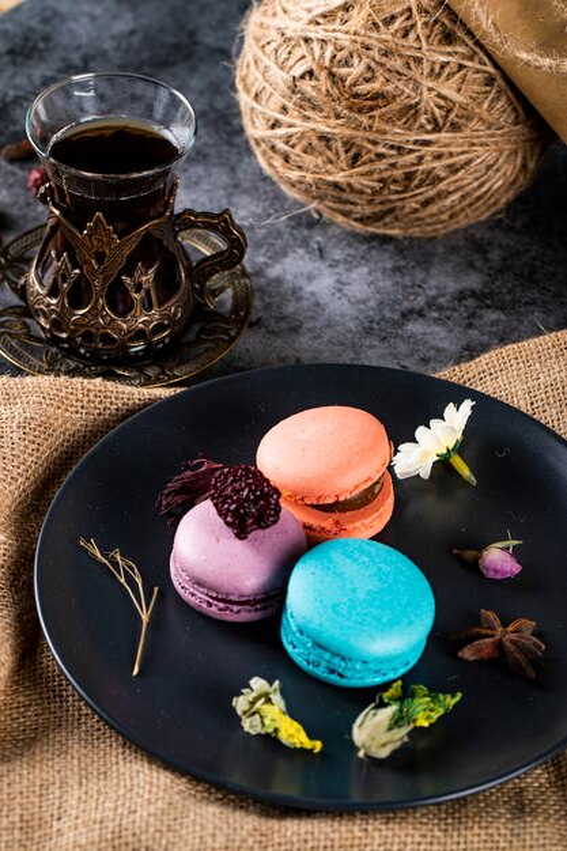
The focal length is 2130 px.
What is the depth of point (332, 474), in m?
0.675
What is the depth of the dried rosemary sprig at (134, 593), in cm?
66.5
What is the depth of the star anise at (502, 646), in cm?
64.6
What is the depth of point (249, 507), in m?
0.644
